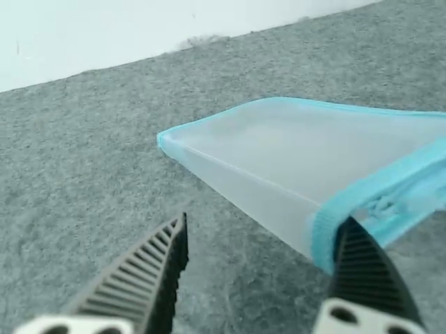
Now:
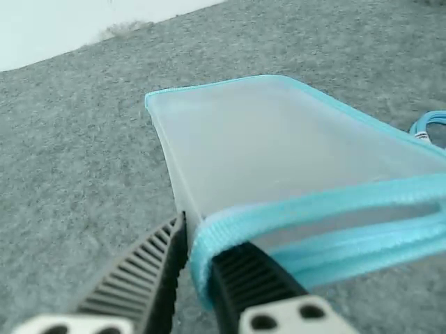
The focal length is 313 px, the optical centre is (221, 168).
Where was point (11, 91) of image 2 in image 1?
[99, 89]
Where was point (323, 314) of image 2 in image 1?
on the gripper
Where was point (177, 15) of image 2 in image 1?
[252, 32]
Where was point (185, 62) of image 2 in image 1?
[257, 79]
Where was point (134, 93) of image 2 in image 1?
[208, 104]
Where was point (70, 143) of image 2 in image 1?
[149, 143]
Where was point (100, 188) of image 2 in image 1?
[174, 188]
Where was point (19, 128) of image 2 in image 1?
[106, 124]
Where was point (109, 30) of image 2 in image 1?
[189, 42]
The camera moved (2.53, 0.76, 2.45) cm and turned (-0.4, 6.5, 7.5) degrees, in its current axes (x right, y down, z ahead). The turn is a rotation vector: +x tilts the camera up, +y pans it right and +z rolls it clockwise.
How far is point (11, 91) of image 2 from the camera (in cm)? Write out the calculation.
In image 1: (99, 89)
Lens distortion: small
With the camera's turn undone = (99, 89) rotated by (0.4, -6.5, -7.5) degrees = (46, 102)
Parallax in x = 46 - 11 = 35 px
Pixels from centre = 46 - 221 = -175 px
Depth = (focal length * move right - pixels from centre * move ahead) / parallax = (313 * 2.53 - (-175) * 2.45) / 35 = (791.89 - (-428.75)) / 35 = 1220.64 / 35 = 34.9 cm
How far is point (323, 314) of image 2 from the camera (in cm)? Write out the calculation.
In image 1: it moves with the camera, so can't triangulate
Depth by eye ≈ 7.5 cm
